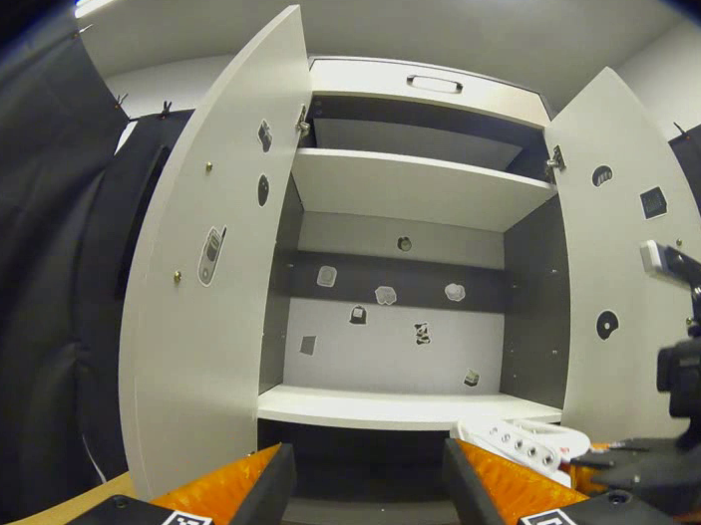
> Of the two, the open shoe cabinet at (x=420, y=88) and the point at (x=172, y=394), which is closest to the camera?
point at (x=172, y=394)
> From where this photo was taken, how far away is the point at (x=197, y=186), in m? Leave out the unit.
0.212
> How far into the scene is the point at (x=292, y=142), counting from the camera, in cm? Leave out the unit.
49.1
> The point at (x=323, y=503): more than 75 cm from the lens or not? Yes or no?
No.
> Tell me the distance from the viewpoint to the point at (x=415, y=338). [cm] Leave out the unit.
68.8
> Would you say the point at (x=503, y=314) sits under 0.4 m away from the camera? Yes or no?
No.
